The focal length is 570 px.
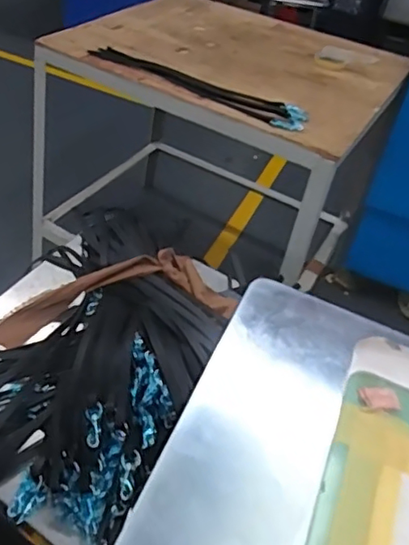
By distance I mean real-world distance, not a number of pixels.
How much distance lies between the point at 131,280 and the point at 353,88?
0.763m

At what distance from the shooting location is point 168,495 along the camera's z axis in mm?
450

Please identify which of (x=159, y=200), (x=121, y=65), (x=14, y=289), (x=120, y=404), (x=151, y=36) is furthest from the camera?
(x=159, y=200)

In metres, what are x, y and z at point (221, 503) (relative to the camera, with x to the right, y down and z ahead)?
(0.010, 0.164, 0.452)

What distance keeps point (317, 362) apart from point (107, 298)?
1.354 feet

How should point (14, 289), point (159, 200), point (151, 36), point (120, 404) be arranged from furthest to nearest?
point (159, 200) → point (151, 36) → point (14, 289) → point (120, 404)

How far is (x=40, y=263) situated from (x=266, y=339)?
50.5 centimetres

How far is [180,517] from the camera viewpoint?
441 mm

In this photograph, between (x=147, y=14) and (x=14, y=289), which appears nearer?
(x=14, y=289)

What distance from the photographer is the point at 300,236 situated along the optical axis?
1219 millimetres

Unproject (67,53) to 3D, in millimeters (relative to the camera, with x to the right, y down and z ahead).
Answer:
(-317, -508, 1248)

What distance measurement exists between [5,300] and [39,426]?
244 millimetres

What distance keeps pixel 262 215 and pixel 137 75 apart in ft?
3.203

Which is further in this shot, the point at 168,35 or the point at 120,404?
the point at 168,35

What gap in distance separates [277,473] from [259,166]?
1.997 m

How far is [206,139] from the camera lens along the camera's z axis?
2138mm

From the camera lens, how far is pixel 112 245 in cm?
96.4

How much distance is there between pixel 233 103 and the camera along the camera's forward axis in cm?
115.5

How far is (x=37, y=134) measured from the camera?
150.3 cm

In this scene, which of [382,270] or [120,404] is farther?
[382,270]

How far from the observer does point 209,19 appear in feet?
5.071

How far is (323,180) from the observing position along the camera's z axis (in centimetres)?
110.4

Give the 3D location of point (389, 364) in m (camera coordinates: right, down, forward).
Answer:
(0.164, 0.079, 0.558)
